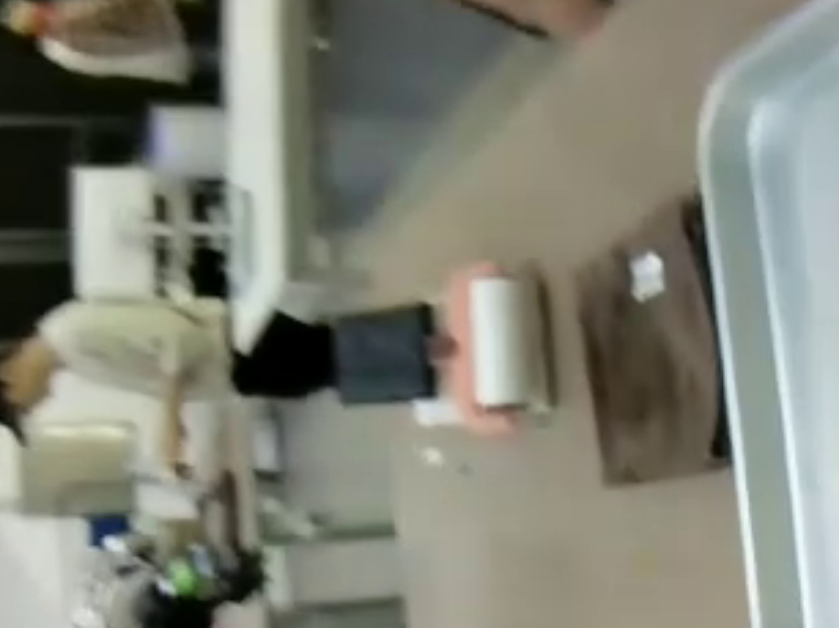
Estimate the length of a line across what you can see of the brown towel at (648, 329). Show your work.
Real size ≈ 16.5 cm
Edges: (636, 231), (666, 476)
Apparent size = √((666 − 636)² + (476 − 231)²) = 247 px
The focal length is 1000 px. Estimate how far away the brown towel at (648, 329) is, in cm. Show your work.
Depth = focal length × real size / apparent size = 1000 × 16.5 / 247 = 66.8 cm
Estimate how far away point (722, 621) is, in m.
0.611
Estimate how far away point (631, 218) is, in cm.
69.0
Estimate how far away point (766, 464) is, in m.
0.540
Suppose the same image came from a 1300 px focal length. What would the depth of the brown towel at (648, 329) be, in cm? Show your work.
Depth = focal length × real size / apparent size = 1300 × 16.5 / 247 = 86.8 cm
